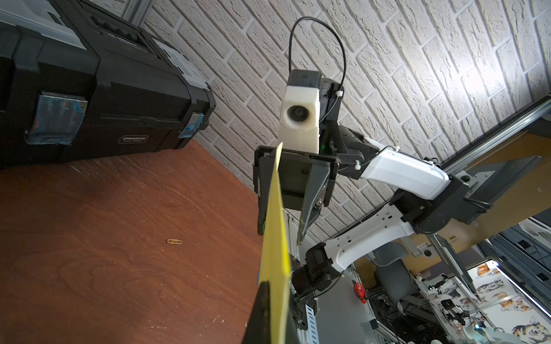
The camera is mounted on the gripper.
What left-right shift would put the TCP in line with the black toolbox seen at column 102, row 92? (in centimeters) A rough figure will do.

left 22

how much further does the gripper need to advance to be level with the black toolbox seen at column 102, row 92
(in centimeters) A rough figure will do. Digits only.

21

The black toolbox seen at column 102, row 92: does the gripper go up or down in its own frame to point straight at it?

up

